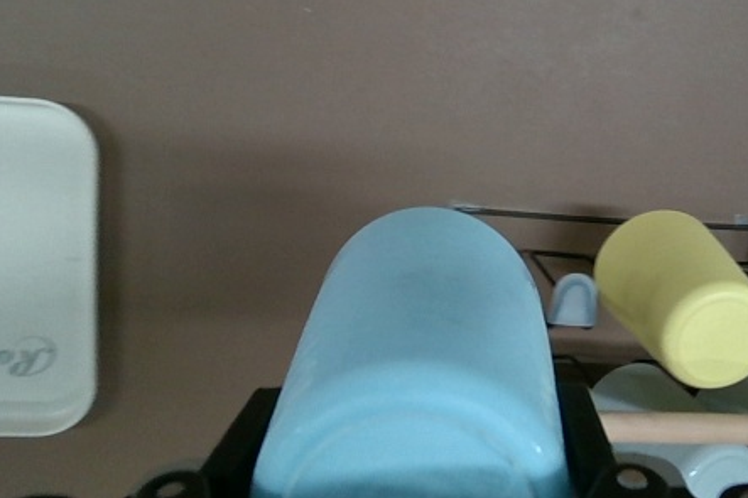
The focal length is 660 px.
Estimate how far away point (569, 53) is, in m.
0.44
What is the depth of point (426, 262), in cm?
15.7
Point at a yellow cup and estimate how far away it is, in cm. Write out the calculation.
Location: (667, 277)
Opposite edges: (641, 341), (730, 256)
Apparent size = √((730 - 641)² + (341 - 256)²) = 123 px
True size ≈ 6.3 cm
Distance from the camera = focal length · true size / apparent size = 660 · 6.3 / 123 = 33.8 cm
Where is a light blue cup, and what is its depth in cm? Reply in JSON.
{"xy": [412, 449], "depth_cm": 11.1}
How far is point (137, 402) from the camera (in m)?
0.44
